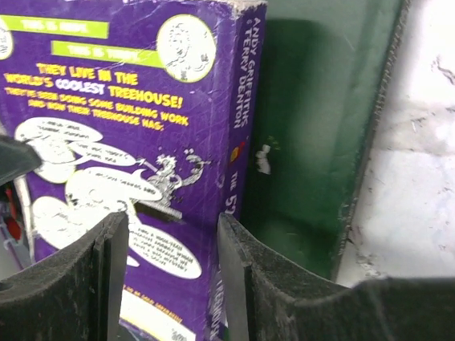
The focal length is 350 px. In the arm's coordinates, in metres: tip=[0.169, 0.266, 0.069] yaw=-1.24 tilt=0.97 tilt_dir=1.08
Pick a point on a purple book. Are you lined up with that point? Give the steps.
Purple book: at (115, 75)
Going straight down, the gripper lands at: (189, 214)
Error right in the image ≈ -0.021 m
Error up in the image ≈ 0.060 m
Image right, in the arm's axes = (cos(yaw), sin(yaw)) = (cos(-1.24), sin(-1.24)) = (0.325, -0.946)
Image up, in the arm's axes = (-sin(yaw), cos(yaw)) = (0.946, 0.325)
Move = error right × image right + error up × image up = -0.021 × (0.325, -0.946) + 0.060 × (0.946, 0.325) = (0.050, 0.039) m
Goal = tip + move = (0.169, 0.266) + (0.050, 0.039) = (0.219, 0.305) m
Length of the move = √(0.050² + 0.039²) = 0.063 m
Lined up (within 0.02 m)? 0.063 ≥ 0.02, so no
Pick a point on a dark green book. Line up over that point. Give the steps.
Dark green book: at (334, 19)
Going straight down, the gripper lands at: (189, 214)
Error right in the image ≈ 0.045 m
Error up in the image ≈ 0.079 m
Image right, in the arm's axes = (cos(yaw), sin(yaw)) = (cos(-1.24), sin(-1.24)) = (0.325, -0.946)
Image up, in the arm's axes = (-sin(yaw), cos(yaw)) = (0.946, 0.325)
Move = error right × image right + error up × image up = 0.045 × (0.325, -0.946) + 0.079 × (0.946, 0.325) = (0.089, -0.017) m
Goal = tip + move = (0.169, 0.266) + (0.089, -0.017) = (0.258, 0.249) m
Length of the move = √(0.089² + (-0.017)²) = 0.091 m
Lined up before moving (within 0.02 m)? 0.091 ≥ 0.02, so no
